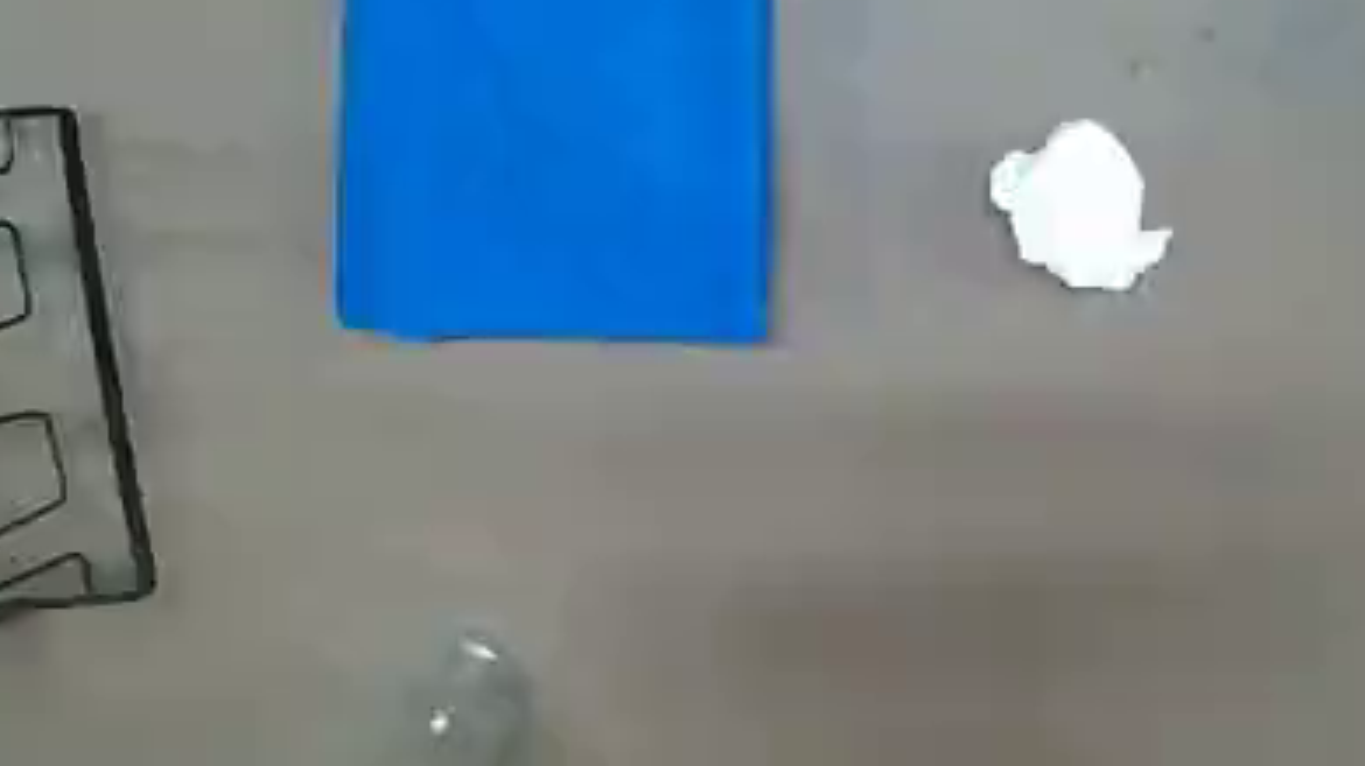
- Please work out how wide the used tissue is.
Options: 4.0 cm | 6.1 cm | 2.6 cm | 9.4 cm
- 6.1 cm
